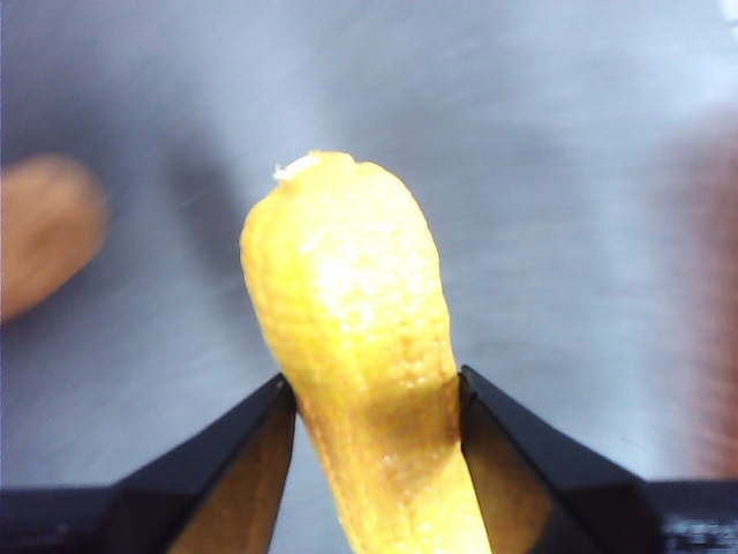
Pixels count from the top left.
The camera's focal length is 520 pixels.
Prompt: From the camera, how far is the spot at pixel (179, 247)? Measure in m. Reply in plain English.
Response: Looking through the camera, the spot at pixel (179, 247) is about 0.309 metres away.

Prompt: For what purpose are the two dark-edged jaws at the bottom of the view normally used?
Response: They are normally used to grasp and hold objects.

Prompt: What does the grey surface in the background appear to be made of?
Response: It appears to be made of a smooth material, possibly metal, although the blur makes this uncertain.

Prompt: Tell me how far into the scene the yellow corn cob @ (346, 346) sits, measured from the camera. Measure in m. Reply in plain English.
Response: By my estimate, the yellow corn cob @ (346, 346) is 0.150 metres from the camera.

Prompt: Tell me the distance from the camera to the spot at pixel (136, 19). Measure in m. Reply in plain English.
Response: From the viewpoint of this photo, the spot at pixel (136, 19) is 0.327 metres away.

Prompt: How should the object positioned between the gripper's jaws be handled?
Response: It should be gripped gently but firmly around its sides so that it neither slips nor is damaged.

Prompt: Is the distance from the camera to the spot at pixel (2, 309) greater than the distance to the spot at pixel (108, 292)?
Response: No.

